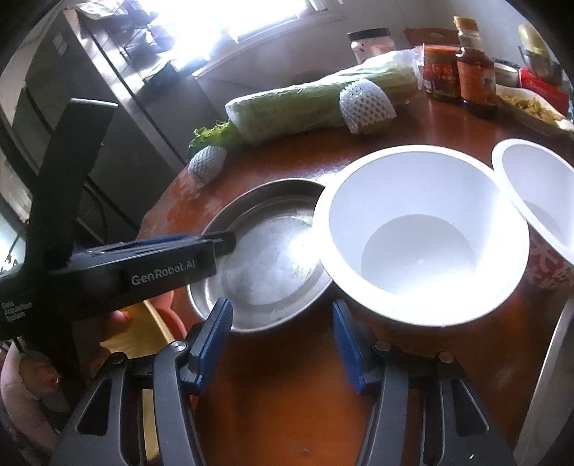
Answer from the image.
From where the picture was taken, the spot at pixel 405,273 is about 123 mm away.
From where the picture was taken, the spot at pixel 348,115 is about 210 mm away.
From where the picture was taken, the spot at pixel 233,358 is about 135 mm away.
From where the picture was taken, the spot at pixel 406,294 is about 112 mm away.
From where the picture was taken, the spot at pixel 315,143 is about 271 mm away.
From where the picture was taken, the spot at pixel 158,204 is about 399 mm away.
